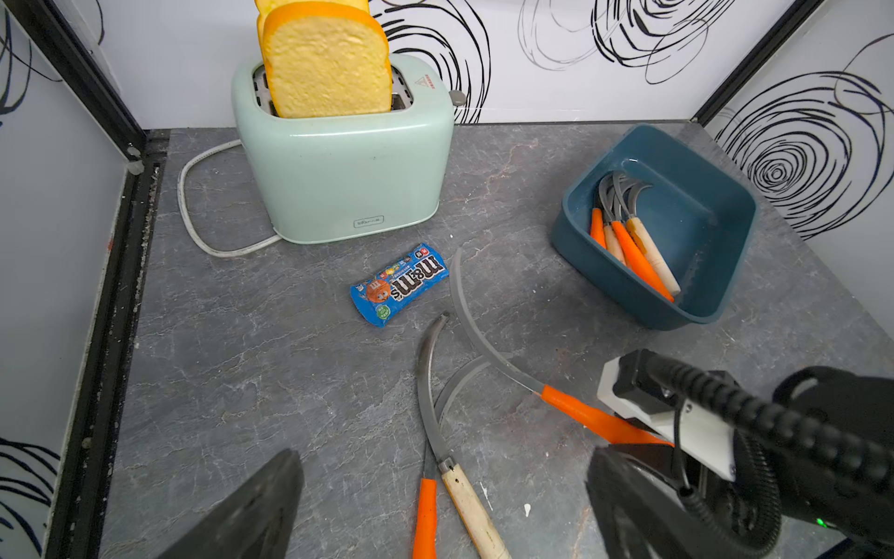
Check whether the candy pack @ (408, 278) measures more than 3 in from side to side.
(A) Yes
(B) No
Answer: (B) No
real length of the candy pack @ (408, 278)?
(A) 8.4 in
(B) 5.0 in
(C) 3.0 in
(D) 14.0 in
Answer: (B) 5.0 in
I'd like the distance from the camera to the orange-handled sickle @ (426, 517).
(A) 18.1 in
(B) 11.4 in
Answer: (B) 11.4 in
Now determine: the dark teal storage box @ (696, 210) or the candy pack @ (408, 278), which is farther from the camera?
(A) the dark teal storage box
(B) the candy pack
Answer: (A) the dark teal storage box
